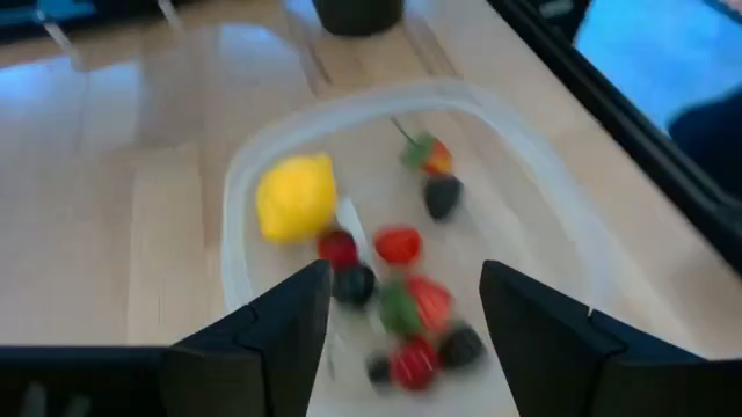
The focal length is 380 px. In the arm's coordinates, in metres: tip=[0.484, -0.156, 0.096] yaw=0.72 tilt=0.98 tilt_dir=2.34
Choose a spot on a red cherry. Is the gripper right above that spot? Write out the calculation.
Red cherry: pixel (398, 242)
Going straight down, the gripper lands at: (410, 345)
Offset right in the picture ≈ -0.004 m
Offset up in the picture ≈ 0.055 m
Picture right, in the arm's axes = (cos(yaw), sin(yaw)) = (cos(0.72), sin(0.72)) = (0.752, 0.659)
Picture up, in the arm's axes = (-sin(yaw), cos(yaw)) = (-0.659, 0.752)
Move = offset right · picture right + offset up · picture up = -0.004 · (0.752, 0.659) + 0.055 · (-0.659, 0.752) = (-0.039, 0.039) m
Goal = tip + move = (0.484, -0.156) + (-0.039, 0.039) = (0.445, -0.117) m
Length of the move = √((-0.039)² + 0.039²) = 0.055 m
Lined up (within 0.02 m)? 0.055 ≥ 0.02, so no
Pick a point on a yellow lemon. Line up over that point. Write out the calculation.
Yellow lemon: pixel (297, 192)
Going straight down, the gripper lands at: (410, 345)
Offset right in the picture ≈ -0.055 m
Offset up in the picture ≈ 0.075 m
Picture right, in the arm's axes = (cos(yaw), sin(yaw)) = (cos(0.72), sin(0.72)) = (0.752, 0.659)
Picture up, in the arm's axes = (-sin(yaw), cos(yaw)) = (-0.659, 0.752)
Move = offset right · picture right + offset up · picture up = -0.055 · (0.752, 0.659) + 0.075 · (-0.659, 0.752) = (-0.091, 0.020) m
Goal = tip + move = (0.484, -0.156) + (-0.091, 0.020) = (0.393, -0.136) m
Length of the move = √((-0.091)² + 0.020²) = 0.093 m
Lined up before moving (within 0.02 m)? 0.093 ≥ 0.02, so no
